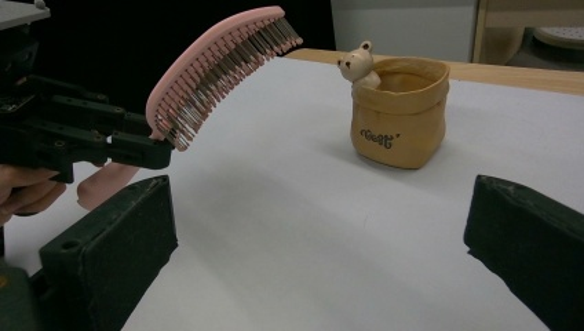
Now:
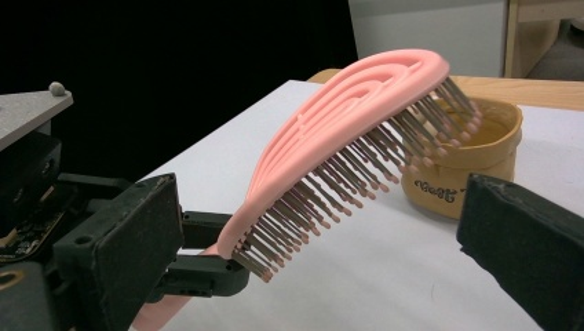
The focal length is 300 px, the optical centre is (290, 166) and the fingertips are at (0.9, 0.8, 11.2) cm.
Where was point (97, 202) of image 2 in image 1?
[59, 97]
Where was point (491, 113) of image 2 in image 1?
[427, 72]
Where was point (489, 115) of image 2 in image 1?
[426, 74]
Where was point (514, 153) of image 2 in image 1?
[442, 103]
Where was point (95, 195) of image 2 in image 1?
[58, 92]
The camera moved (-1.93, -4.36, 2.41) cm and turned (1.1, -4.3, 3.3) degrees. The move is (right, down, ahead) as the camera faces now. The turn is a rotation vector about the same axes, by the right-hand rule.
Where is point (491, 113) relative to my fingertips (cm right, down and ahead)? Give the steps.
Match in image 1: (427, 72)
Lens distortion: small
Corrected for the turn = (427, 72) rotated by (-1.1, 4.3, -3.3) degrees = (448, 66)
Shift in y = 66 - 113 = -47 px
Pixels from centre = 66 - 166 = -100 px
Depth = (focal length · move down - pixels from centre · move ahead) / shift = (300 · (-4.36) - (-100) · 2.41) / (-47) = (-1308 - (-241)) / (-47) = -1067 / (-47) = 22.7 cm
Right of the camera = (x - centre x) · depth / focal length = (491 - 290) · 22.7 / 300 = 15.2 cm
Down from the camera = (y - centre y) · depth / focal length = (113 - 166) · 22.7 / 300 = -4.0 cm
Offset = (right, down, depth) - fingertips = (15.2, -4.0, 22.7) - (0.9, 0.8, 11.2) = (14.3, -4.8, 11.5) cm
Between the fingers? no
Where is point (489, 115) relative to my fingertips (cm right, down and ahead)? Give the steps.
Match in image 1: (426, 74)
Lens distortion: small
Corrected for the turn = (426, 74) rotated by (-1.1, 4.3, -3.3) degrees = (448, 68)
Shift in y = 68 - 115 = -47 px
Pixels from centre = 68 - 166 = -98 px
Depth = (focal length · move down - pixels from centre · move ahead) / shift = (300 · (-4.36) - (-98) · 2.41) / (-47) = (-1308 - (-236.18)) / (-47) = -1071.82 / (-47) = 22.8 cm
Right of the camera ≈ 15.3 cm
Down from the camera ≈ -3.9 cm
Offset = (right, down, depth) - fingertips = (15.3, -3.9, 22.8) - (0.9, 0.8, 11.2) = (14.4, -4.7, 11.6) cm
Between the fingers? no
